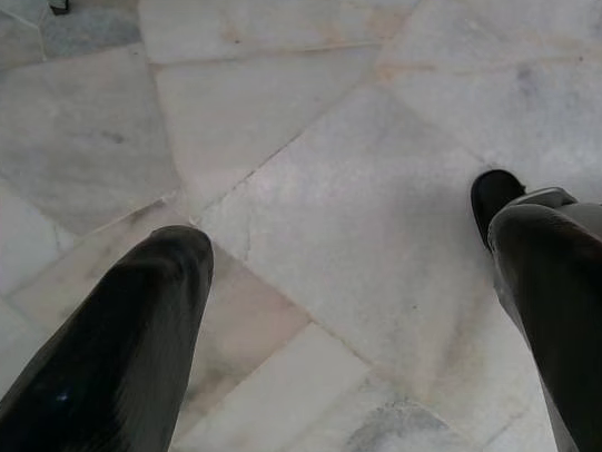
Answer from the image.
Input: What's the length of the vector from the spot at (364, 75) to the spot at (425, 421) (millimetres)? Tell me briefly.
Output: Going straight from the spot at (364, 75) to the spot at (425, 421) covers 490 millimetres.
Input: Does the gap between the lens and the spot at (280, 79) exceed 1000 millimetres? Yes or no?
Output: no
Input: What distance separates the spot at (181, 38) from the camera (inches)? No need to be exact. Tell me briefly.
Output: The spot at (181, 38) lies at roughly 26 inches from the camera.
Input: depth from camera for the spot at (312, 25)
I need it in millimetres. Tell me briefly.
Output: The camera is separated from the spot at (312, 25) by 621 millimetres.
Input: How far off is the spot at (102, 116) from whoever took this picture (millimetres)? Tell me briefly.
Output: The spot at (102, 116) lies at roughly 697 millimetres from the camera.
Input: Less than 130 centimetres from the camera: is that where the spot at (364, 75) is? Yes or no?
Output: yes
